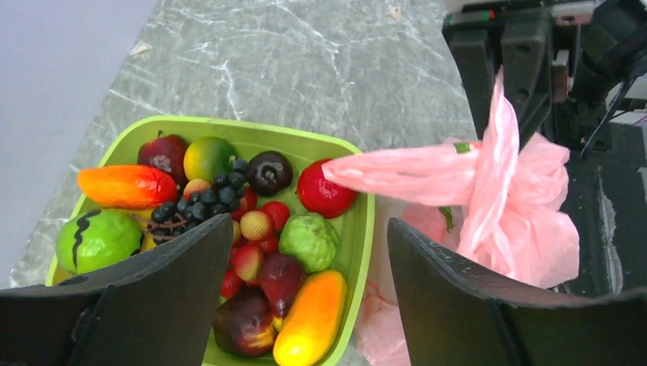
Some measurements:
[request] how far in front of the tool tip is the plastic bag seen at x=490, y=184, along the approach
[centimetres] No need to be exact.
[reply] That'd be 6 centimetres.
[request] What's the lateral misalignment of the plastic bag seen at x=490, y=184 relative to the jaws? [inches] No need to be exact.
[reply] 5 inches right, roughly.
